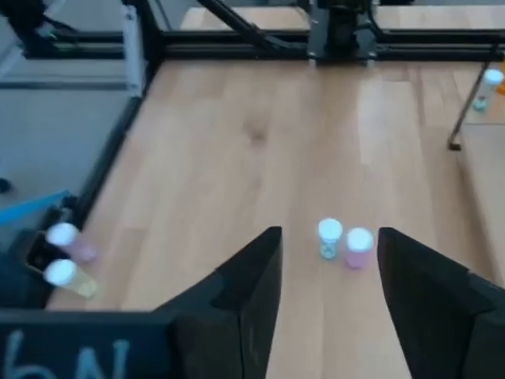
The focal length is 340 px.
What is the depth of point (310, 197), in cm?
47.2
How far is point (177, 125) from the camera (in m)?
0.568
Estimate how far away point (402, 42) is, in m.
0.656
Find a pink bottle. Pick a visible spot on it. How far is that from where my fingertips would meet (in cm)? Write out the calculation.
Where the fingertips would meet: at (329, 242), depth ≈ 10.9 cm
Pink bottle: at (64, 237), depth ≈ 38.7 cm
Ahead = object depth − fingertip depth = 38.7 − 10.9 = 27.8 cm
Right of the fingertips ≈ -27.8 cm
Down from the fingertips ≈ 4.3 cm
Distance = √(ahead² + right² + down²) = √(27.8² + (-27.8)² + 4.3²) = 39.5 cm
